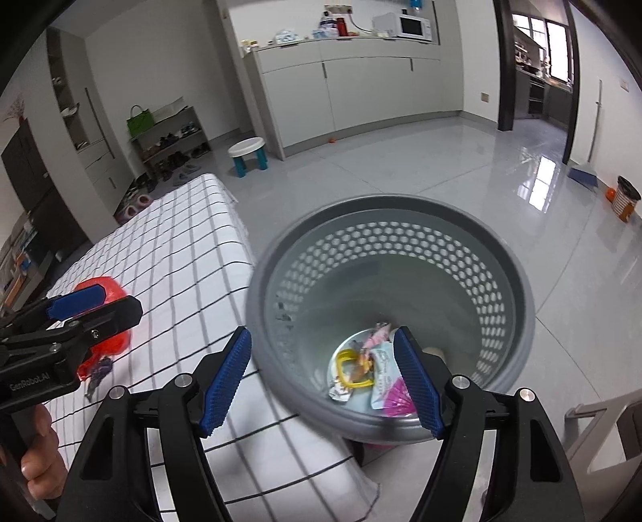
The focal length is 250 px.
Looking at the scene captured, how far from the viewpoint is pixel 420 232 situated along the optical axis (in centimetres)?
29.5

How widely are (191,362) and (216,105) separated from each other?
3015 mm

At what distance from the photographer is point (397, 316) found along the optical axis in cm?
41.3

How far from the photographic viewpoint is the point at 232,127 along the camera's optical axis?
95.80 inches

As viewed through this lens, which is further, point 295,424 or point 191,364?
point 191,364

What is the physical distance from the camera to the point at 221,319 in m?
0.224

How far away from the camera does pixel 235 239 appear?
1.042ft

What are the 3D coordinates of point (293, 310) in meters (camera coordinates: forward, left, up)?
(0.279, 0.033, -0.042)

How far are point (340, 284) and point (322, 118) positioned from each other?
1573 millimetres

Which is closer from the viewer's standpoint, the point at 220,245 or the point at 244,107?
the point at 220,245

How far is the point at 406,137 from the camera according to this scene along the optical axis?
1.560m

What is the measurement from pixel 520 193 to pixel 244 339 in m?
1.477

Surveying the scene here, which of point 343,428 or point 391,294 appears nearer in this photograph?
point 343,428

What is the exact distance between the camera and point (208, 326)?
22.2 cm

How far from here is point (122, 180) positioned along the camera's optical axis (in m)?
1.813

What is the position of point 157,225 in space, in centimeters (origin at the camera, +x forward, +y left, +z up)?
(40.5, 32.8, 9.6)

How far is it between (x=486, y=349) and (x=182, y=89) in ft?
10.281

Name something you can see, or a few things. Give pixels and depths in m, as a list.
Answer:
- grey perforated basket (518,321): 0.155 m
